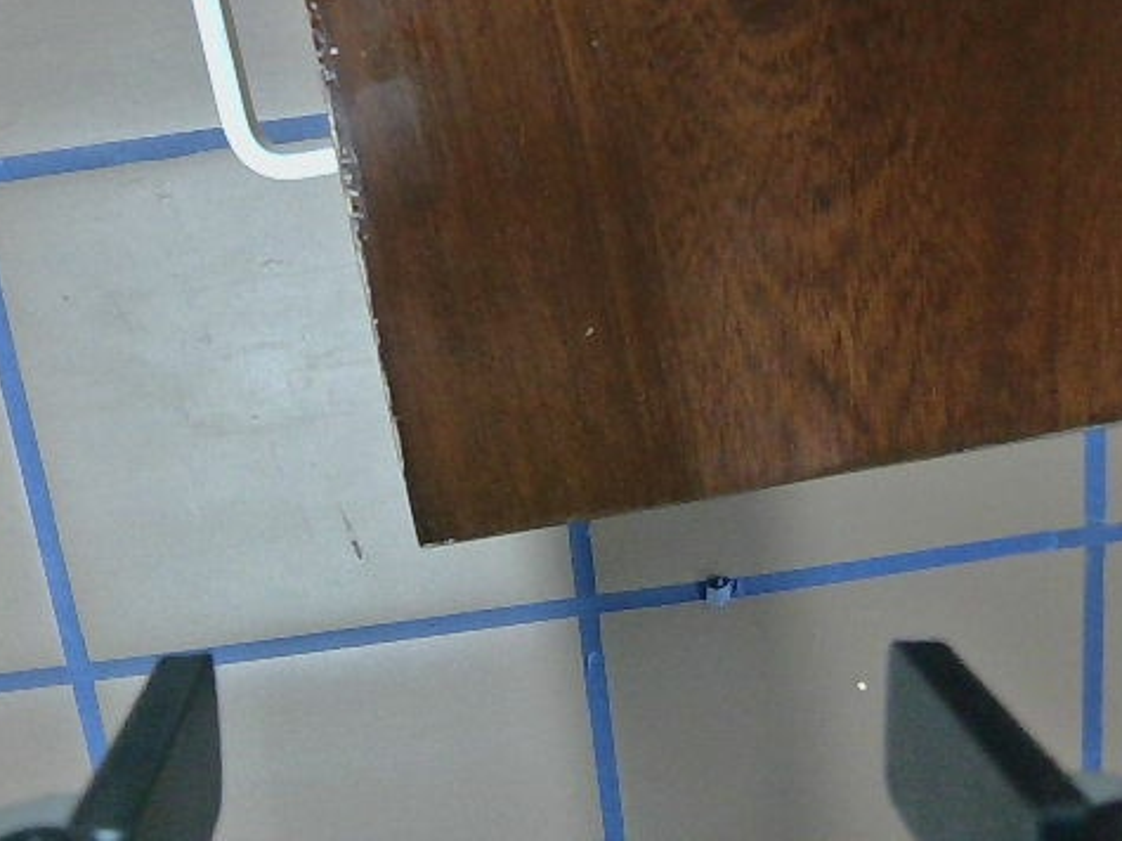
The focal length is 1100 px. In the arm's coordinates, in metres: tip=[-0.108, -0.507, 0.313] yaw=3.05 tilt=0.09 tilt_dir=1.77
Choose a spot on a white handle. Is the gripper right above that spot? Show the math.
White handle: pixel (213, 8)
Going straight down, the gripper lands at: (501, 425)
Offset right in the image ≈ -0.077 m
Offset up in the image ≈ 0.104 m
Image right, in the arm's axes = (cos(yaw), sin(yaw)) = (cos(3.05), sin(3.05)) = (-0.996, 0.091)
Image up, in the arm's axes = (-sin(yaw), cos(yaw)) = (-0.091, -0.996)
Move = offset right · image right + offset up · image up = -0.077 · (-0.996, 0.091) + 0.104 · (-0.091, -0.996) = (0.067, -0.111) m
Goal = tip + move = (-0.108, -0.507) + (0.067, -0.111) = (-0.041, -0.618) m
Length of the move = √(0.067² + (-0.111)²) = 0.130 m
Lined up (within 0.02 m)? 0.130 ≥ 0.02, so no
